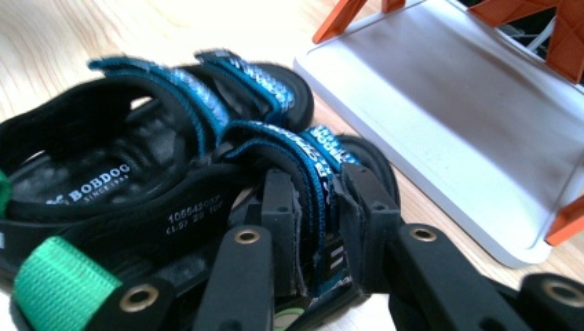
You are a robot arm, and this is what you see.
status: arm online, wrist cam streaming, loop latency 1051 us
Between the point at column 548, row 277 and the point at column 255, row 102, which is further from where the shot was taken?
point at column 255, row 102
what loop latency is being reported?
1051 us
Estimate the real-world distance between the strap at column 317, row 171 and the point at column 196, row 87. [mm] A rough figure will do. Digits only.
65
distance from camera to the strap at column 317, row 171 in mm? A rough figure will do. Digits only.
100
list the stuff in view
Two black sandals with blue-trimmed straps, black gripper fingers, a white panel with orange parts, and a light wood surface.
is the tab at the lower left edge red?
No, it's green.
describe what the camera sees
A black gripper is closed around a blue-trimmed strap on one of a pair of black sandals, beside a white rack-like object with orange parts on a light wood surface.
